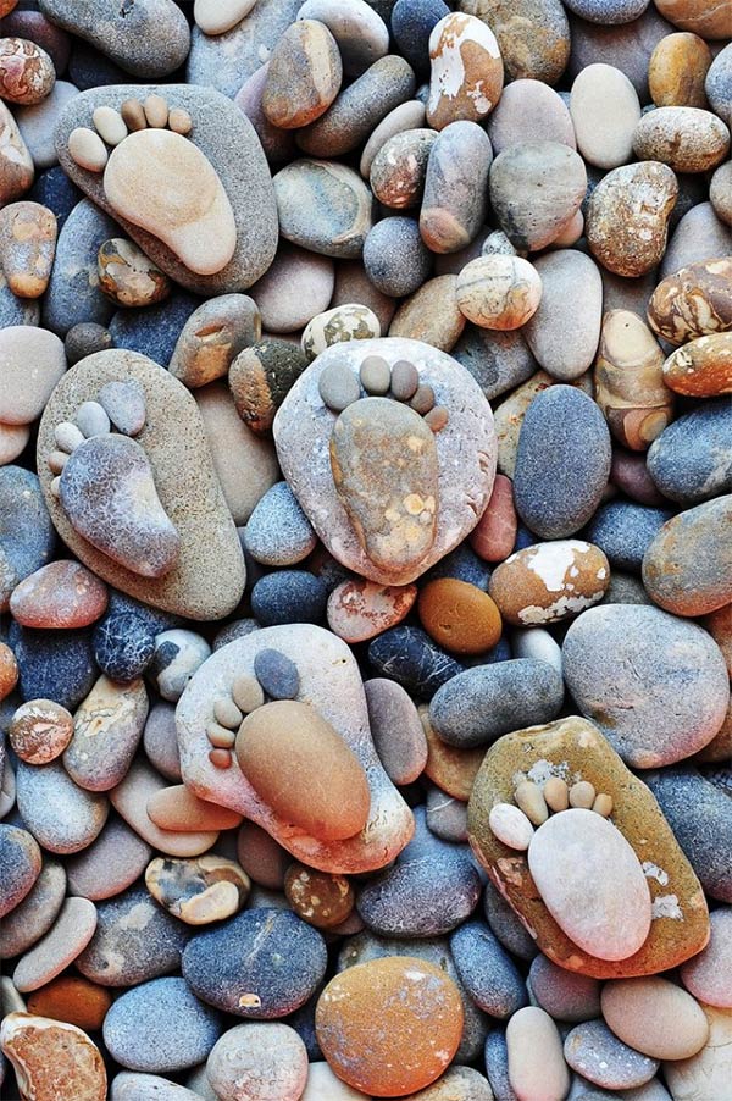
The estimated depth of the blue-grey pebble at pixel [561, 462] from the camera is 701 mm.
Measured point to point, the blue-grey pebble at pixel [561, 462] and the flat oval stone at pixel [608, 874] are 174 mm apart.
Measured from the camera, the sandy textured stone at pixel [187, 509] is 713 mm away.
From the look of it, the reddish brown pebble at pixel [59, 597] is 700 mm from the camera.
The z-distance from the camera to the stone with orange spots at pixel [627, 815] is 667 mm.
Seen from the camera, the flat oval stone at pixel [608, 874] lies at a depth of 649 mm.
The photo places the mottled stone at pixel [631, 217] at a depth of 707 mm.
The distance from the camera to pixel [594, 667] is 689 mm.
